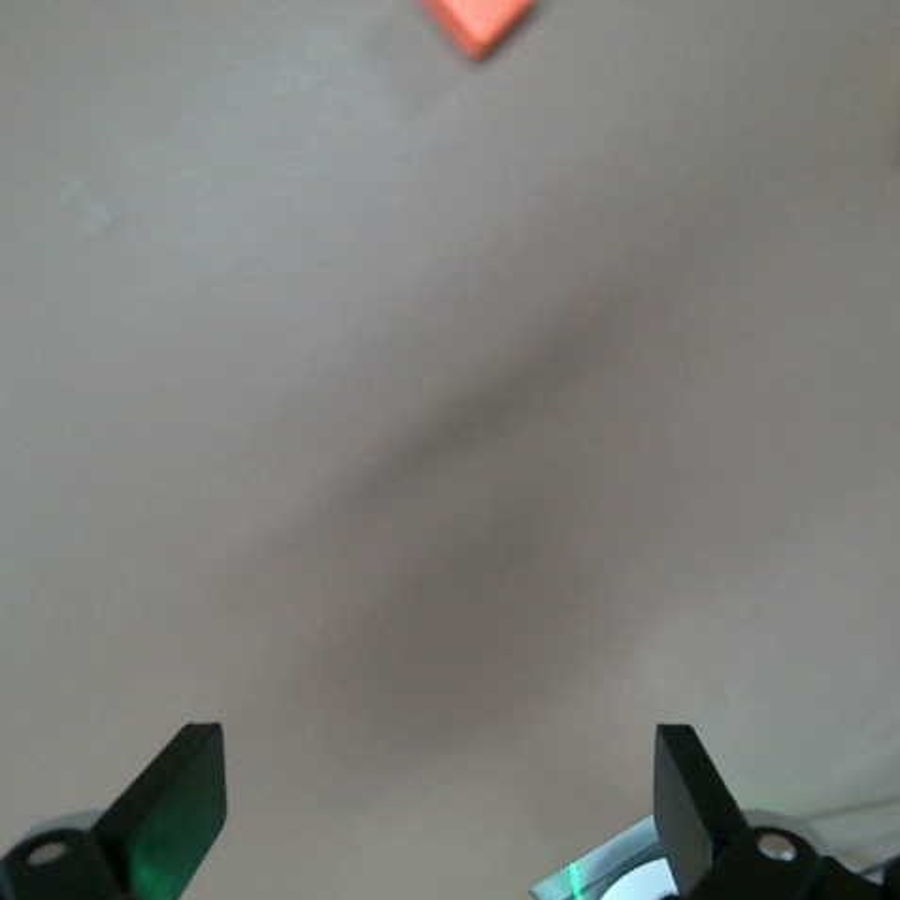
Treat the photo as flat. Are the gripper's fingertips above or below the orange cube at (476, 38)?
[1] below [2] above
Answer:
1
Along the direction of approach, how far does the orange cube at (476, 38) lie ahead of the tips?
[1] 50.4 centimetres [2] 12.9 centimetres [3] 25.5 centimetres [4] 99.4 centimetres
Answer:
3
